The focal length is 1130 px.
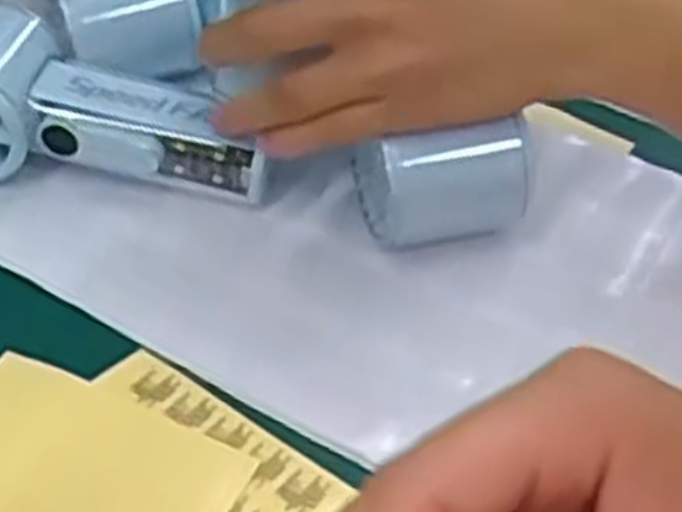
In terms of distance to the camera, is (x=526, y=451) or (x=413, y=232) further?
(x=413, y=232)

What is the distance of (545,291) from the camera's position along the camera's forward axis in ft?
1.42

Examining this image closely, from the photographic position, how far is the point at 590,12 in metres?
0.38

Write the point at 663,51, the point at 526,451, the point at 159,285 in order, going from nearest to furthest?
the point at 526,451 → the point at 663,51 → the point at 159,285

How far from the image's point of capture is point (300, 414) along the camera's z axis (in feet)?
1.28

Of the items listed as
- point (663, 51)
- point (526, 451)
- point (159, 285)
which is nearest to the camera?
point (526, 451)

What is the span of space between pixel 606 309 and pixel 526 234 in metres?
0.04

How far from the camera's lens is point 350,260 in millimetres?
443

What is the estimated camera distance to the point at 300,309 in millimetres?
421

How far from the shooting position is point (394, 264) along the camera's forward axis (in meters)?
0.44

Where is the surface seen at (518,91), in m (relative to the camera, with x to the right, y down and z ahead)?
(0.063, -0.059, 0.402)

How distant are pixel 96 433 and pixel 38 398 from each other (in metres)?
0.03

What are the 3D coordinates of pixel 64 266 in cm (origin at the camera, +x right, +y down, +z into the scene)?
(-10.7, 0.4, 43.7)

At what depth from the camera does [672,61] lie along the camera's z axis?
389mm

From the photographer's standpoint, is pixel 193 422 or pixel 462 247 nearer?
pixel 193 422

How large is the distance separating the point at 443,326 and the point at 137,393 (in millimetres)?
114

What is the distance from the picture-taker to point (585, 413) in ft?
0.67

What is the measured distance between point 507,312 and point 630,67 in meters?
0.10

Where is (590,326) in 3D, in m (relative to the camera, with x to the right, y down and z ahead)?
(0.095, 0.027, 0.430)

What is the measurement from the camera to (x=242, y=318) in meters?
0.42

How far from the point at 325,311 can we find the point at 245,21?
110 mm

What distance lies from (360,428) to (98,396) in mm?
91

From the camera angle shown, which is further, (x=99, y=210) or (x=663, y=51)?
(x=99, y=210)
